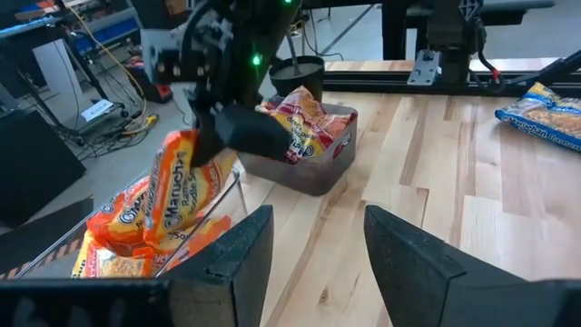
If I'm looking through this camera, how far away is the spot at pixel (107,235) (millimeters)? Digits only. 334
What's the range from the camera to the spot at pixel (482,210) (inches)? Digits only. 14.7
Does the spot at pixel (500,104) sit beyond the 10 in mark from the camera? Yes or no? Yes.
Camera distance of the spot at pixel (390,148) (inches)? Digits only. 19.8
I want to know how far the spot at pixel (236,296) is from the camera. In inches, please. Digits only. 2.4
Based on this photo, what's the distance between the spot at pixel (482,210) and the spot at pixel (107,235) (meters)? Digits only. 0.456
